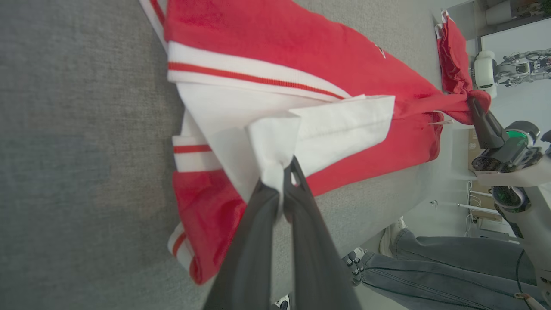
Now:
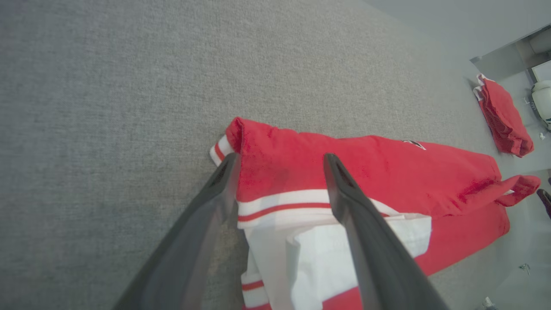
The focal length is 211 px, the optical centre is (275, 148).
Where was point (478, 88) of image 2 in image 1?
[440, 26]
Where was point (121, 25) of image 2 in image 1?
out of view
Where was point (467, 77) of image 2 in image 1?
[432, 12]
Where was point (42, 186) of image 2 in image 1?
out of view
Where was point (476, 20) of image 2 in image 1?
out of view
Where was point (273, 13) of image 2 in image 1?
out of view
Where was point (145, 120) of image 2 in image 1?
out of view
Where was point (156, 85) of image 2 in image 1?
out of view
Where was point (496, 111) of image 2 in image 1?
[450, 51]
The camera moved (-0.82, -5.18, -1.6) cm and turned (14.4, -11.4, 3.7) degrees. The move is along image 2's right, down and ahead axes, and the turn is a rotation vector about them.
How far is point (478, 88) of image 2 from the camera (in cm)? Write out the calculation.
In image 1: (440, 26)
Lens distortion: too large to triangulate
Depth ≈ 40.5 cm
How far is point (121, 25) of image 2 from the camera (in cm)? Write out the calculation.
In image 1: out of view, so can't triangulate
Depth ≈ 13.8 cm
